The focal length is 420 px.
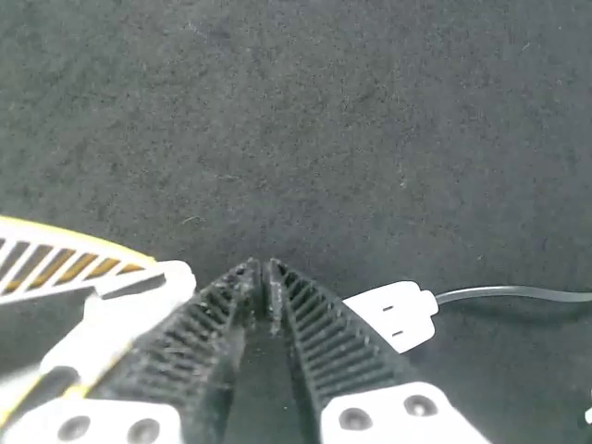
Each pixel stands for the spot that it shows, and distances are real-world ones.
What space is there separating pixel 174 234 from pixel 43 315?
0.229 ft

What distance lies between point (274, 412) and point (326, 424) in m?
0.142

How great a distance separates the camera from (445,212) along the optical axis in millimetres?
223

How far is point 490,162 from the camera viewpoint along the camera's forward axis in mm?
230

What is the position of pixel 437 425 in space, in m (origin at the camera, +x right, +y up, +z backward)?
(0.026, -0.036, -0.073)

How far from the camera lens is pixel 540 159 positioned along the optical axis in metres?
0.233

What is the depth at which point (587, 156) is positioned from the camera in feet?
0.775

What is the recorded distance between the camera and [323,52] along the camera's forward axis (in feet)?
0.761

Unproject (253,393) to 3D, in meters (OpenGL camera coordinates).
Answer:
(-0.017, -0.084, -0.200)

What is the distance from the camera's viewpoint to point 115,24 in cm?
22.4

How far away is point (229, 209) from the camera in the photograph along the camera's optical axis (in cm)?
21.3

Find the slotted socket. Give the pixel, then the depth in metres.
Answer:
(393, 317), 0.194 metres

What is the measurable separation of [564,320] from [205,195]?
7.79 inches

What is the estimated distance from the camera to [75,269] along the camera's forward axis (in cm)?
9.1

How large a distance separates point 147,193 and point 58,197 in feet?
0.139

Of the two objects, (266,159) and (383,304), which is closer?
(383,304)

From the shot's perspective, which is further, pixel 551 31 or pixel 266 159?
pixel 551 31
